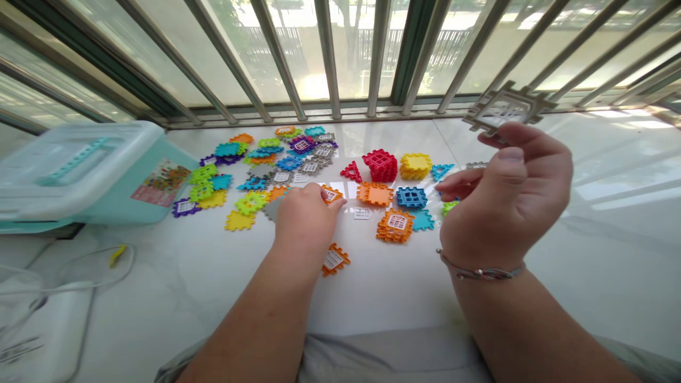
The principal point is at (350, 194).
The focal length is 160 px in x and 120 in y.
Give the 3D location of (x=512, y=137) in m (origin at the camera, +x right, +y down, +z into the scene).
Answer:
(0.132, -0.061, 0.134)

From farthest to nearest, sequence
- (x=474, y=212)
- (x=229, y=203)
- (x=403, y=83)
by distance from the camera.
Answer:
1. (x=403, y=83)
2. (x=229, y=203)
3. (x=474, y=212)

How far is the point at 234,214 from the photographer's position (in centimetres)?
32.1

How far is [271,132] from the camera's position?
47.1cm

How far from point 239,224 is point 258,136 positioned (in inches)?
13.04

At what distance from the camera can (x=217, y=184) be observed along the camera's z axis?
0.355 meters

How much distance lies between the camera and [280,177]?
1.207 ft

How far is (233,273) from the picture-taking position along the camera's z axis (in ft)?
0.890

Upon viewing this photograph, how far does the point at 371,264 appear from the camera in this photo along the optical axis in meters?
0.275

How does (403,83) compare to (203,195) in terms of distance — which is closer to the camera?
(203,195)

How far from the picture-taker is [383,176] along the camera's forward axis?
327 millimetres

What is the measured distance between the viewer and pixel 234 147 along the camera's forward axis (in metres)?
0.394

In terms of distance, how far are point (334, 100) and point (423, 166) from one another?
12.51 inches

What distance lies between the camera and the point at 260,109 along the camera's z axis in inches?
16.96

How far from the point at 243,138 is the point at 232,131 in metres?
0.083

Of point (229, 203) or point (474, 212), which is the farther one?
point (229, 203)

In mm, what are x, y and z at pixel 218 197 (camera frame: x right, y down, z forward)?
(-276, 9, 341)

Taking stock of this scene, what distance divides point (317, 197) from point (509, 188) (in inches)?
7.69

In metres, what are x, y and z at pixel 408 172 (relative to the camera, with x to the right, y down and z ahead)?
(0.119, -0.060, 0.342)

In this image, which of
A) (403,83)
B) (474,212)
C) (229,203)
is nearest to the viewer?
(474,212)

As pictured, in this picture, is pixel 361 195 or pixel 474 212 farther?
pixel 361 195

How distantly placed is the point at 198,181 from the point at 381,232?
410 millimetres

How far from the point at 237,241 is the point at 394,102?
0.612 meters
